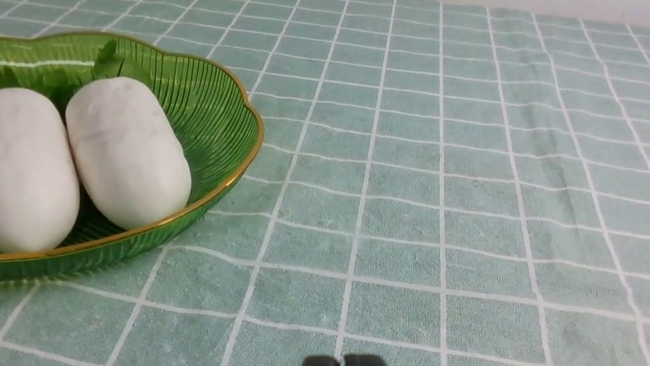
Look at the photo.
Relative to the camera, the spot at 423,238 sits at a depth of 0.381 m.
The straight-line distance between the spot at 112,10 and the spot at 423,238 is 0.406 m.
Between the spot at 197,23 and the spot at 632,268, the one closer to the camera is the spot at 632,268.
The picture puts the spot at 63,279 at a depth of 0.325 m.
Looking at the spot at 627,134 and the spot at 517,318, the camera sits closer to the spot at 517,318.
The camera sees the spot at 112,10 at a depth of 0.639 m.
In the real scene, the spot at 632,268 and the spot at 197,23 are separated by 0.427 m, point to point.
